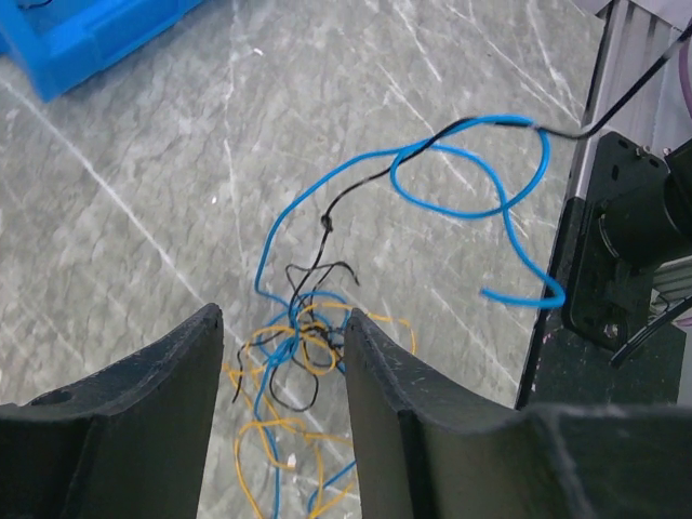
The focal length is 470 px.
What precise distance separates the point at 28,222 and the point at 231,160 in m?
0.132

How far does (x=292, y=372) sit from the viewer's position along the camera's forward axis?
29.0 centimetres

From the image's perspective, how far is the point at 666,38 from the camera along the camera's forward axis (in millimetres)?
535

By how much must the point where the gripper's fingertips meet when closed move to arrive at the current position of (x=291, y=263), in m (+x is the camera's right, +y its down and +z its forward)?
(-0.017, -0.016, 0.163)

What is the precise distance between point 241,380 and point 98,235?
12.5 cm

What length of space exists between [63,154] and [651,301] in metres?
0.457

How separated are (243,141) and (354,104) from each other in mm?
97

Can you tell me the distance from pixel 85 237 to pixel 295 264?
0.132 m

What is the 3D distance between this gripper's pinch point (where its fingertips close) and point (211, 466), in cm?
15.9

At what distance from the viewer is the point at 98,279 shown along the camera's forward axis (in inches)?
10.45

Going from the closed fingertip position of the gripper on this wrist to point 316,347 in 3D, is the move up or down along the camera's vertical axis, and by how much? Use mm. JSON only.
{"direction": "down", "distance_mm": 38}

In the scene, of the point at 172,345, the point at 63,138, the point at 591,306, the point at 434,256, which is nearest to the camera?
the point at 172,345

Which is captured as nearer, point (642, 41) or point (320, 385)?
point (320, 385)

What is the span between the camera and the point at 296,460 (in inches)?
10.87

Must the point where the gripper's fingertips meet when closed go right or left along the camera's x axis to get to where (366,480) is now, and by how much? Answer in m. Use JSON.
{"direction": "right", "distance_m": 0.024}

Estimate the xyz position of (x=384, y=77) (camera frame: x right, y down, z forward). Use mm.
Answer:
(31, -149, 386)

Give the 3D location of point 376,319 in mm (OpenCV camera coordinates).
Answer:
(20, 41, 321)

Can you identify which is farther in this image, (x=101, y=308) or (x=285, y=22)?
(x=285, y=22)

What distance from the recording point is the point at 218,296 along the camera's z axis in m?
0.288

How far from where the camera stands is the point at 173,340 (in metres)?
0.108

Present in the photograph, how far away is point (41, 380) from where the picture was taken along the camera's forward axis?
0.789ft

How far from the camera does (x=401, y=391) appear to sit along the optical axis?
0.269 feet

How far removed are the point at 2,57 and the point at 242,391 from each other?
26.6 cm

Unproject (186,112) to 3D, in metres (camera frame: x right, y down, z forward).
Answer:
(-0.111, -0.102, 0.316)

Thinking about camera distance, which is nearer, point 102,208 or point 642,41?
point 102,208

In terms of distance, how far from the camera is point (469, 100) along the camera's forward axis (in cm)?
41.1

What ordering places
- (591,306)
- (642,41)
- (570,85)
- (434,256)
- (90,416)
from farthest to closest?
(642,41) > (570,85) > (591,306) > (434,256) > (90,416)
